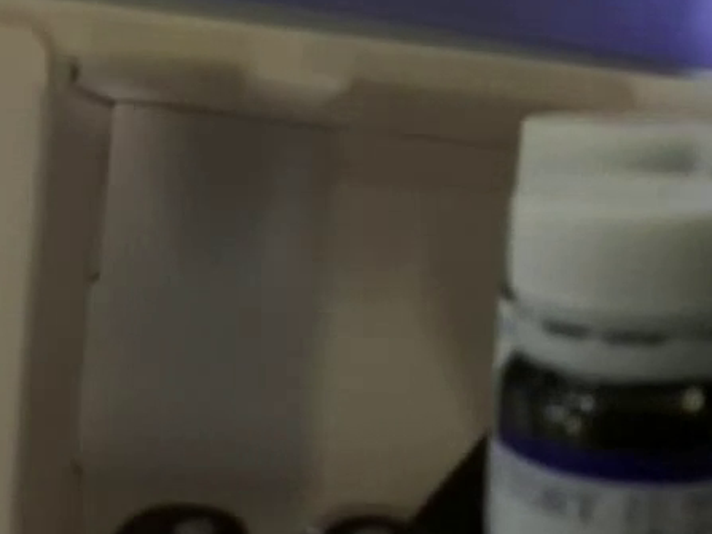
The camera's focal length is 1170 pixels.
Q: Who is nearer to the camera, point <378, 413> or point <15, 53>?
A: point <15, 53>
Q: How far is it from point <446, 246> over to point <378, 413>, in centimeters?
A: 2.7 cm
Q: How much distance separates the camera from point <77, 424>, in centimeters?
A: 17.3 cm
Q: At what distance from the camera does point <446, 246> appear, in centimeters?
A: 17.3 cm
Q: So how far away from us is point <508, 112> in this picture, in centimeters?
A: 15.4 cm
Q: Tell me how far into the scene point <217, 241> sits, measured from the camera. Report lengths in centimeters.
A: 17.4 cm
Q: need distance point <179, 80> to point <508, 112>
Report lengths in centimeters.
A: 4.4 cm
